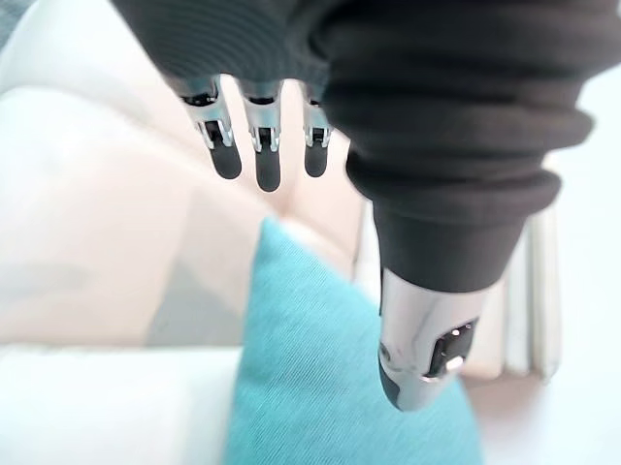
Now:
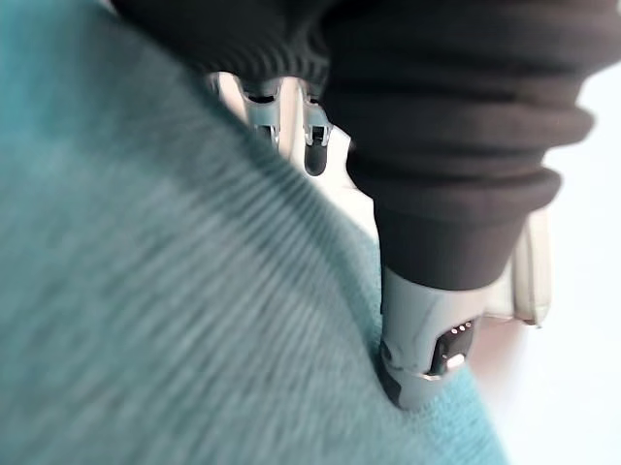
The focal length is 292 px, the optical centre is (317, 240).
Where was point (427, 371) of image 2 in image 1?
on the gripper
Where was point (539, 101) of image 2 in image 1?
on the gripper
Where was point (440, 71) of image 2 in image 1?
on the gripper
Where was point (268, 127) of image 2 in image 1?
on the gripper
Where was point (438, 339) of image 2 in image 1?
on the gripper
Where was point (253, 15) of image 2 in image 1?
on the gripper
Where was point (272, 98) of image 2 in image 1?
on the gripper
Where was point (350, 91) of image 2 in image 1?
on the gripper
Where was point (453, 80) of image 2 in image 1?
on the gripper
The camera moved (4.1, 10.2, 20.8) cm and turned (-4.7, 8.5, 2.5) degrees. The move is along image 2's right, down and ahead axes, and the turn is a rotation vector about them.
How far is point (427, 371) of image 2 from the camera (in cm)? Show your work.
In image 1: it moves with the camera, so can't triangulate
Depth: about 7.5 cm
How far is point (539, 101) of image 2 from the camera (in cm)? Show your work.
In image 1: it moves with the camera, so can't triangulate
Depth: about 4.9 cm
